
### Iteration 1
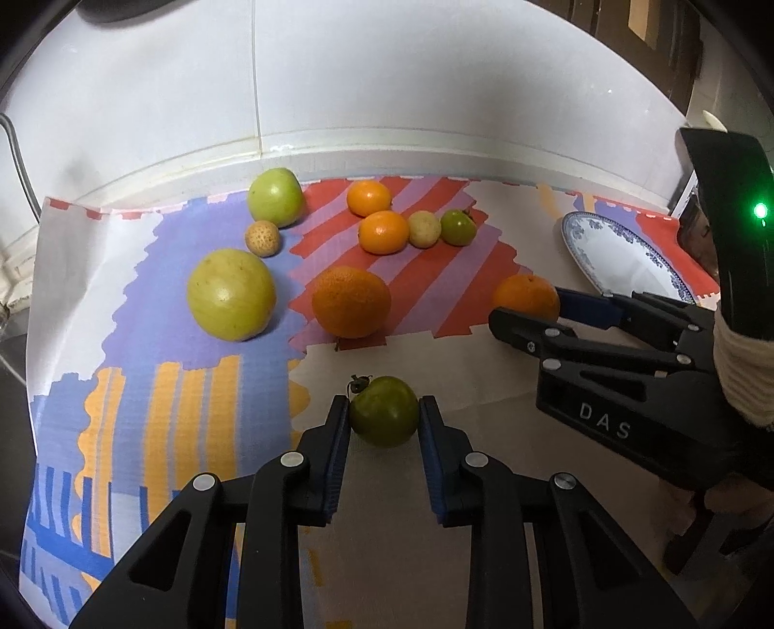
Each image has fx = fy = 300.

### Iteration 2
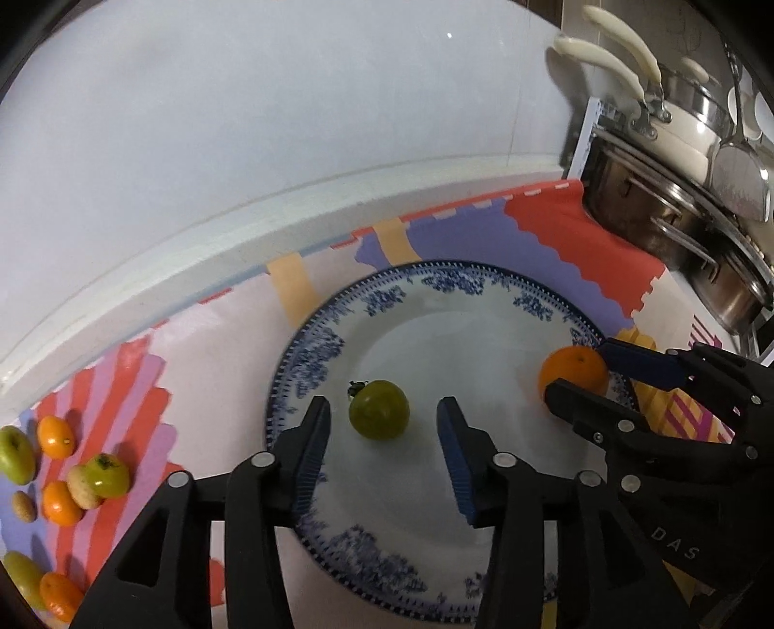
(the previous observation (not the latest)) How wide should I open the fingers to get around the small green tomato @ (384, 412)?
Approximately 0.027 metres.
